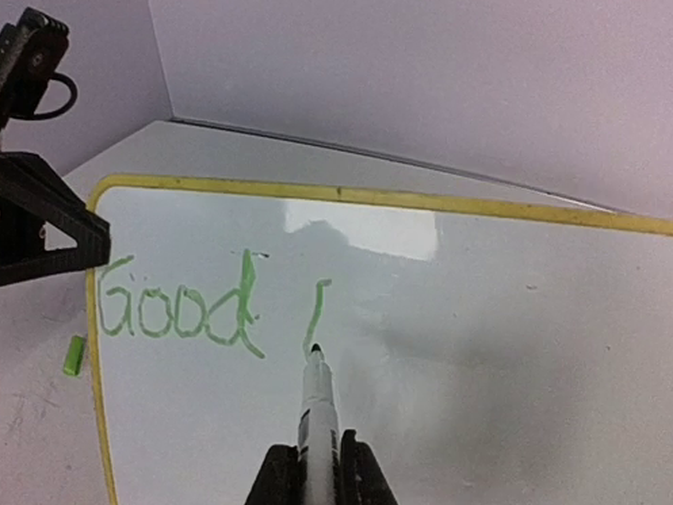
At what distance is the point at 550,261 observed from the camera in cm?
15.4

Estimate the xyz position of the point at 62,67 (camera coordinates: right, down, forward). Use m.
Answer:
(-0.444, -0.298, 0.629)

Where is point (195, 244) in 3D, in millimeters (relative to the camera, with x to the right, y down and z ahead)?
(-59, -3, 189)

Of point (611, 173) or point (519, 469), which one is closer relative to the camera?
point (519, 469)

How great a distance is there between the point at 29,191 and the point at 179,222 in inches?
3.09

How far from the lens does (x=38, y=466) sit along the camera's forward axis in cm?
28.3

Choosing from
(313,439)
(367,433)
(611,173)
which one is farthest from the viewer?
(611,173)

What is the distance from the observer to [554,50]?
45.8cm

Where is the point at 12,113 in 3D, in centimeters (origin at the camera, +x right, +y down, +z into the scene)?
(-16.8, -7.1, 19.5)

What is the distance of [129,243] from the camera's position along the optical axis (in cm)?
19.8

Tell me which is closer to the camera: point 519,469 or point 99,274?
point 519,469

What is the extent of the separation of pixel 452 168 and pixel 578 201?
18.0 centimetres

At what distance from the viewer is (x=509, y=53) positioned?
48.9 centimetres

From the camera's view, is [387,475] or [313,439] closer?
[313,439]

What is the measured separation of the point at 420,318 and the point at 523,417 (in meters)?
0.057

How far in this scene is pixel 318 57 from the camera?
24.84 inches

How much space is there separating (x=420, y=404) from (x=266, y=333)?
0.220ft

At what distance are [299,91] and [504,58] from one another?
31.9 centimetres

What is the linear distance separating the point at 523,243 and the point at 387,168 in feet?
1.478

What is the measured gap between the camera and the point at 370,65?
59.9 centimetres

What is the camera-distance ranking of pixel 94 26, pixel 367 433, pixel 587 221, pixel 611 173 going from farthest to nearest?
1. pixel 94 26
2. pixel 611 173
3. pixel 367 433
4. pixel 587 221

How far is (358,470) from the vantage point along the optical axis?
0.083 metres

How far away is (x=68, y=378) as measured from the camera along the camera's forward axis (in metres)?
0.351
